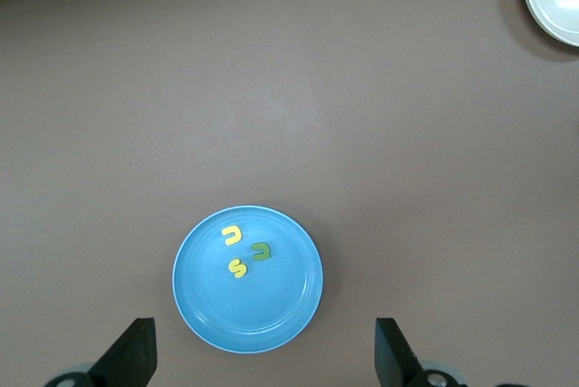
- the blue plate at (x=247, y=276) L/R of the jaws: left
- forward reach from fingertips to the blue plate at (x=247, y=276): 33.3 centimetres
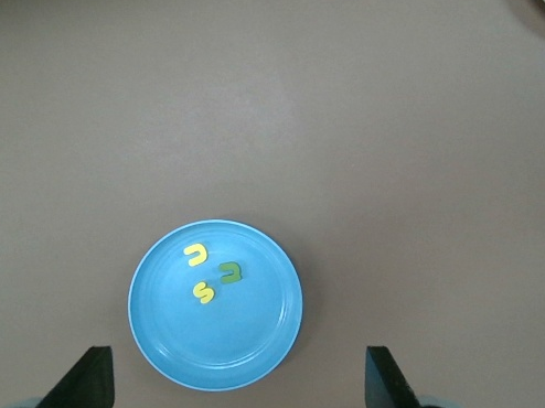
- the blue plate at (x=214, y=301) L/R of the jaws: left
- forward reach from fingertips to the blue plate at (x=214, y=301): 33.0 centimetres
